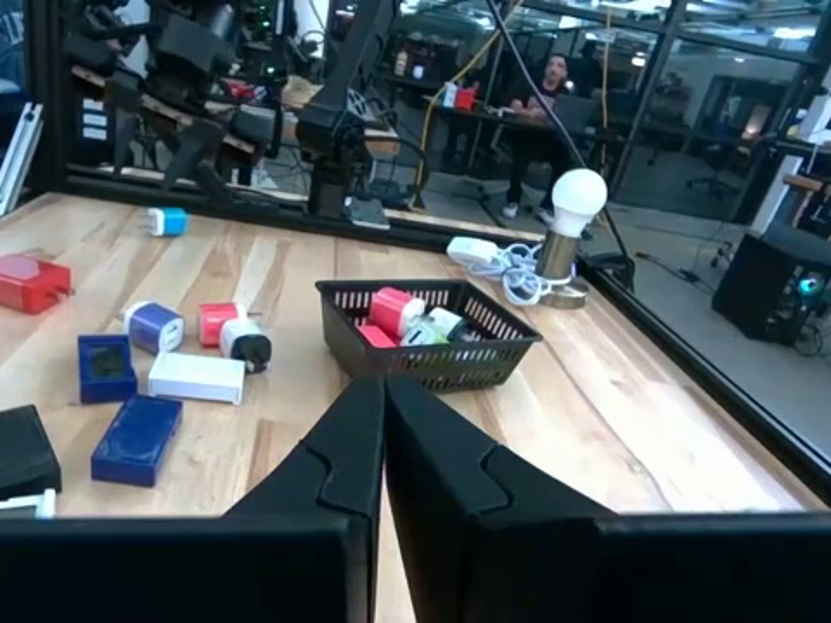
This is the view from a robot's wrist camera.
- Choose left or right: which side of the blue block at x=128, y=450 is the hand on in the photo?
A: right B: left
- A
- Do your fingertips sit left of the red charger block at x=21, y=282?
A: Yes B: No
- B
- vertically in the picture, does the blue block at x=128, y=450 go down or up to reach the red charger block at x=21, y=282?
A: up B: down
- A
